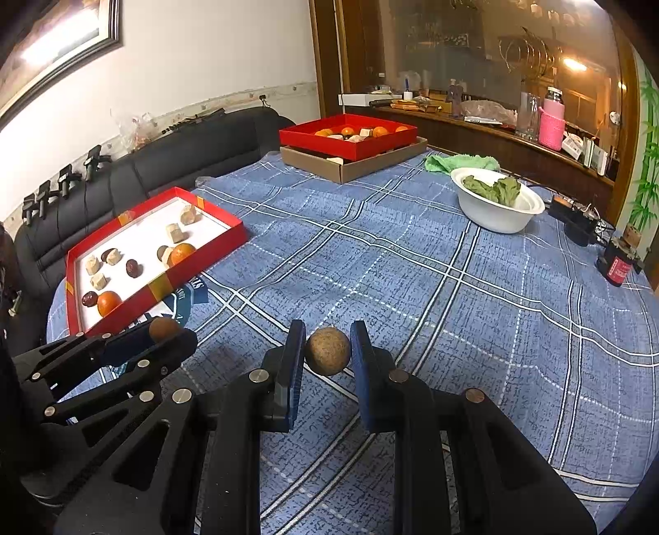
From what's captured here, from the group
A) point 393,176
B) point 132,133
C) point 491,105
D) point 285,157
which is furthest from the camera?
point 132,133

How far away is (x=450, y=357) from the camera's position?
167mm

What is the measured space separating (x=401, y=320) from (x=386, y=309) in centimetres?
1.7

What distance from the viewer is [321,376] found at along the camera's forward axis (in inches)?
6.64

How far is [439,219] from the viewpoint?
31.5 centimetres

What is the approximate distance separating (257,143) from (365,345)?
1.35 metres

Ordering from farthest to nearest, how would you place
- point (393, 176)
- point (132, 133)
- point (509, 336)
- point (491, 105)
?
point (132, 133)
point (491, 105)
point (393, 176)
point (509, 336)

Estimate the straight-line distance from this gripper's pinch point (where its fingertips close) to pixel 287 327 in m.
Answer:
0.08

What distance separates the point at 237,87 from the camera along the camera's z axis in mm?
1137

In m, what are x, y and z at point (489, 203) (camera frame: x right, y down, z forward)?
(0.198, -0.079, 0.254)

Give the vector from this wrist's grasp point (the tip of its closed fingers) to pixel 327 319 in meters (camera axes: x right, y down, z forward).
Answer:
(0.000, 0.005, 0.078)

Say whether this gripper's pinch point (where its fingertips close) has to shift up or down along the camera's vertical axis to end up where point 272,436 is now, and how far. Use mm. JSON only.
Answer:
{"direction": "down", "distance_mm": 72}

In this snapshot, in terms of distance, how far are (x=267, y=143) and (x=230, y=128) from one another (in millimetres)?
221

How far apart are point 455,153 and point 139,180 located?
4.369 ft

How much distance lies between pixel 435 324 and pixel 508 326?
0.238 feet

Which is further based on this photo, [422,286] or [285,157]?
[285,157]

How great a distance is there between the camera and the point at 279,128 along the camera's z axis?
1.21 metres

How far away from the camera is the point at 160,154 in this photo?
95.0cm

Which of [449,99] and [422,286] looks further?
[449,99]

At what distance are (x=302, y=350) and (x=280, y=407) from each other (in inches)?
1.40

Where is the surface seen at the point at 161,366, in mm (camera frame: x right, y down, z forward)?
(-89, 53, 109)

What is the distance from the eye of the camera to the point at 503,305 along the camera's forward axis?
0.20 m

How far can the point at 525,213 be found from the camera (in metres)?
0.23

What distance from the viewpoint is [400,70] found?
2.988 ft

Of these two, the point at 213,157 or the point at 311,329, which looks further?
the point at 213,157

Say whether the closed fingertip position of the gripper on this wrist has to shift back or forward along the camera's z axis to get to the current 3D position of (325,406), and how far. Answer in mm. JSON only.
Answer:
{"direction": "forward", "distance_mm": 21}

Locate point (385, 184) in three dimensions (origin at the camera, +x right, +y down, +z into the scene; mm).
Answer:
(103, -144, 411)
